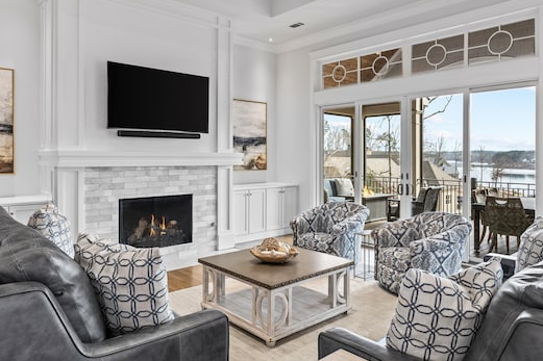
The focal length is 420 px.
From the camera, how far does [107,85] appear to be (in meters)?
4.68

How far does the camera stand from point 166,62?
5.18m

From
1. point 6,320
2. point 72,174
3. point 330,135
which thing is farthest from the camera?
point 330,135

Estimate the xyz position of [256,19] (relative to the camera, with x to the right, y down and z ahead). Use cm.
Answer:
(-20, -223, 579)

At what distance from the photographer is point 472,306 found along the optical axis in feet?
4.55

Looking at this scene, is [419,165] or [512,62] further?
[419,165]

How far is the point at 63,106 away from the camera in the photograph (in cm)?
441

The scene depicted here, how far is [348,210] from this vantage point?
16.2 feet

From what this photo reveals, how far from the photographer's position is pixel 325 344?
65.7 inches

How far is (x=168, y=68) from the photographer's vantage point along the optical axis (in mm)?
5198

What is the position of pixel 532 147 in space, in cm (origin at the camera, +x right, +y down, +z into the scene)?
(281, -36, 441)

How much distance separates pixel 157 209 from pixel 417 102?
359 centimetres

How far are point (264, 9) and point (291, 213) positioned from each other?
3.20m

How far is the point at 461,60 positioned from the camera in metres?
4.93

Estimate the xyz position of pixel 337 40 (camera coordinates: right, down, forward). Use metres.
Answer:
(0.99, -2.11, 6.25)

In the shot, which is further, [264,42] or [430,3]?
[264,42]

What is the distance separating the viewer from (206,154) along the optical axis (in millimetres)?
5425

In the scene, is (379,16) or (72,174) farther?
(379,16)

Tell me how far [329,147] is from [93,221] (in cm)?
364

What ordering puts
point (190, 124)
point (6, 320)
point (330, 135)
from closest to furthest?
point (6, 320), point (190, 124), point (330, 135)

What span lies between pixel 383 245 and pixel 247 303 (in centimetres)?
162

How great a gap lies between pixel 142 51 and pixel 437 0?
3562 millimetres

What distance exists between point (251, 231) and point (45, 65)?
3.50 metres
